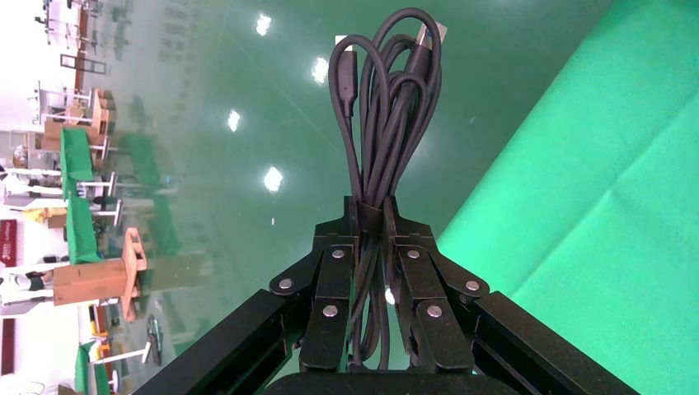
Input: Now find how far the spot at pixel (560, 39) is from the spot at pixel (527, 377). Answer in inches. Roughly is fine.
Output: 15
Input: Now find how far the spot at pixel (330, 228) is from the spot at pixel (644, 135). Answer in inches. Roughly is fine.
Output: 13
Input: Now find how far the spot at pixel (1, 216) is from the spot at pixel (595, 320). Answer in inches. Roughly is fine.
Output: 158
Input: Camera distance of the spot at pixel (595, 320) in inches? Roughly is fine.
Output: 14
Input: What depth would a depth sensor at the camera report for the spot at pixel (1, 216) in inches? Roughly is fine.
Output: 115
